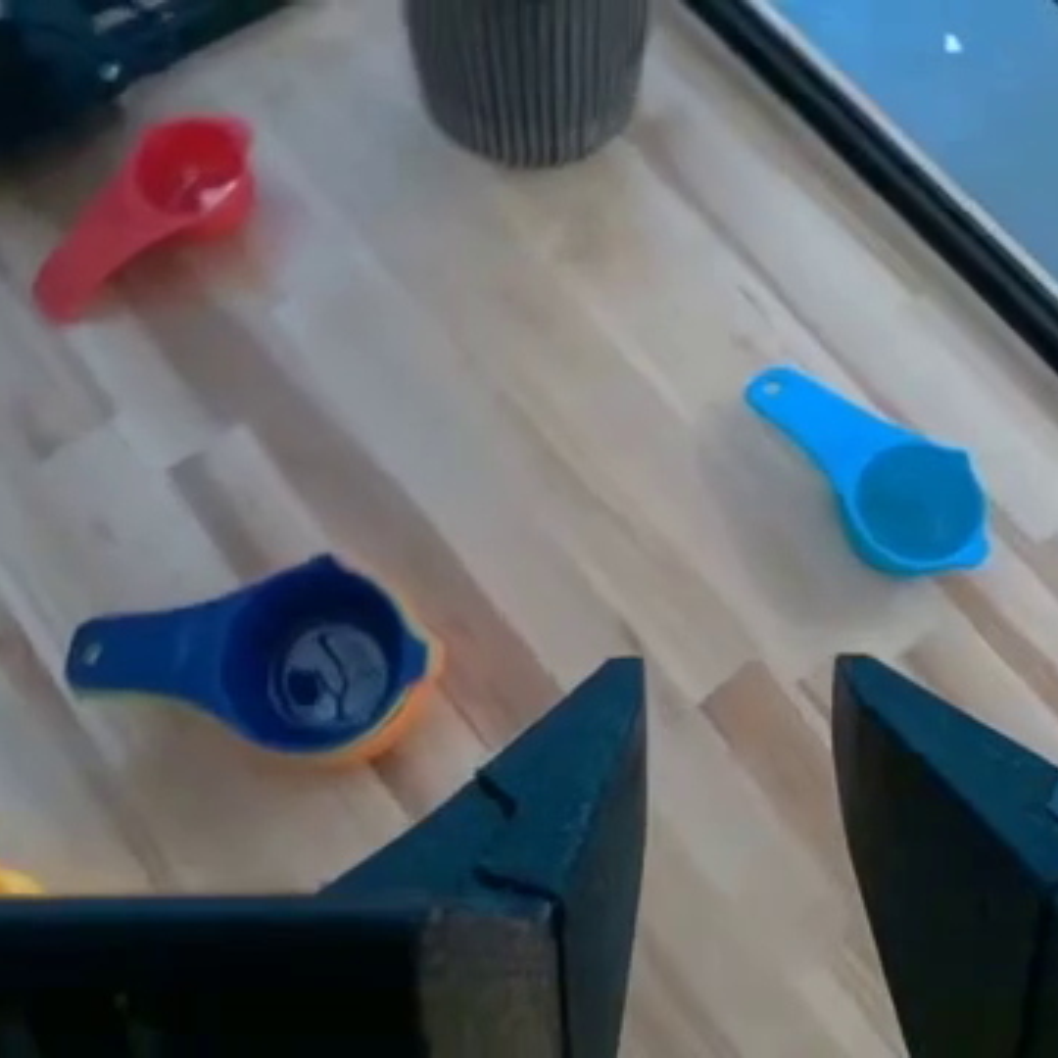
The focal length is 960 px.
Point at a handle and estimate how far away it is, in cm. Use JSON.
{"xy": [841, 436], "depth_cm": 46.7}
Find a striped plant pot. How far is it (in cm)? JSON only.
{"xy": [530, 63], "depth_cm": 46.6}
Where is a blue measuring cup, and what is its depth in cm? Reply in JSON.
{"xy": [295, 656], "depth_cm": 41.3}
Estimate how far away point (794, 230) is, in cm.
54.4
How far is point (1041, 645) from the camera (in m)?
0.474
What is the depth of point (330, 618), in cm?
41.1
